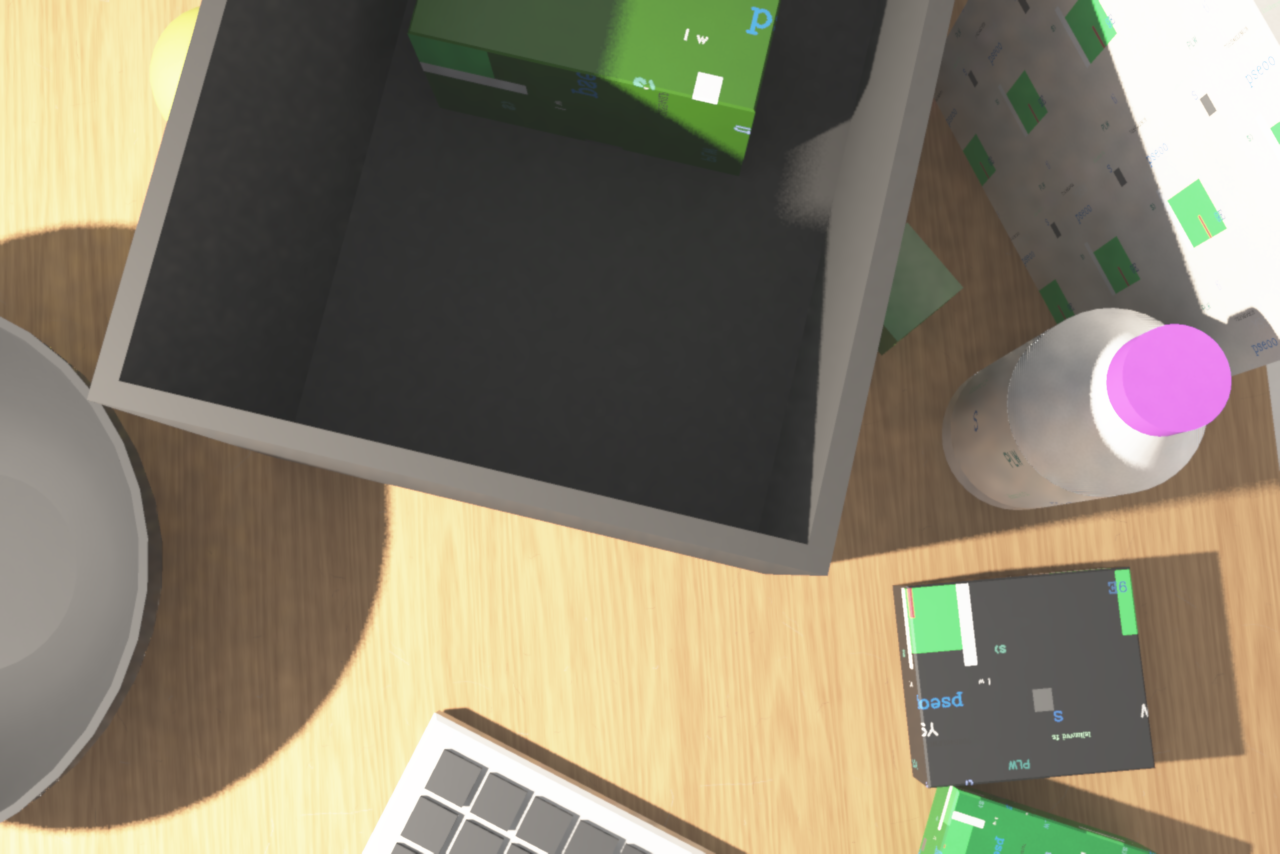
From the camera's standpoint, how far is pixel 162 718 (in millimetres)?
500

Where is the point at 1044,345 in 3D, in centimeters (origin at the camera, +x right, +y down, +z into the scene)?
(12.6, -2.5, 40.4)

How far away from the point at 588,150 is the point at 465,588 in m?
0.181

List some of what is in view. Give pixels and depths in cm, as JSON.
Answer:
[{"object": "bottle", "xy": [1085, 411], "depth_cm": 38.3}]

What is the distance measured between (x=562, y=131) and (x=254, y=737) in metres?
0.265

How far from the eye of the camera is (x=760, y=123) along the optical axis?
0.523 meters

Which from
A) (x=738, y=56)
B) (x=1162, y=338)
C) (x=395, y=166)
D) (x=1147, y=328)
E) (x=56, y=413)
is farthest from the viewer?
(x=395, y=166)

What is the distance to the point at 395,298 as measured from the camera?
1.690ft

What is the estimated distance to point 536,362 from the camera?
51.2 centimetres

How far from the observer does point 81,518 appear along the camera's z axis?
1.648 ft

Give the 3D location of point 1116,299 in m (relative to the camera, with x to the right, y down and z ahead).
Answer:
(0.167, -0.045, 0.455)

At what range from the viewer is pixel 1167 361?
1.176 feet

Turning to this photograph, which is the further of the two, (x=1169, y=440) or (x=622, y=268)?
(x=622, y=268)

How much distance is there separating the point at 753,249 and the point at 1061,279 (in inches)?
4.65

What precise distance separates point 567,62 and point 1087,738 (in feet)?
0.998

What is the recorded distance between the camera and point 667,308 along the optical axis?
0.515m

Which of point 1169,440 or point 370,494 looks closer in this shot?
point 1169,440

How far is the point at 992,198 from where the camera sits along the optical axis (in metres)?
0.518
